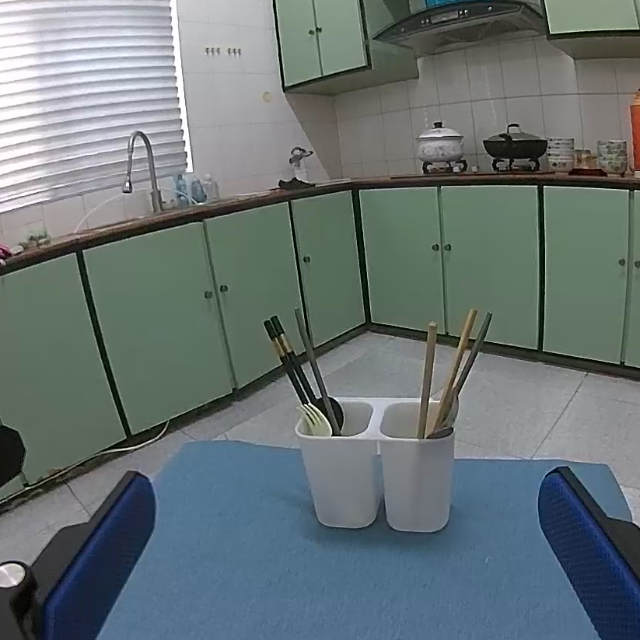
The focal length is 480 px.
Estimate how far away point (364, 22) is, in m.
2.01
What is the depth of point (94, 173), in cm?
180.5
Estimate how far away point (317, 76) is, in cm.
229.7
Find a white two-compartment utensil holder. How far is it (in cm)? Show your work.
Pixel: (417, 467)
Opposite edges: (303, 461), (453, 467)
Apparent size = √((453 − 303)² + (467 − 461)²) = 150 px
True size ≈ 14.3 cm
Distance = focal length × true size / apparent size = 480 × 14.3 / 150 = 45.8 cm
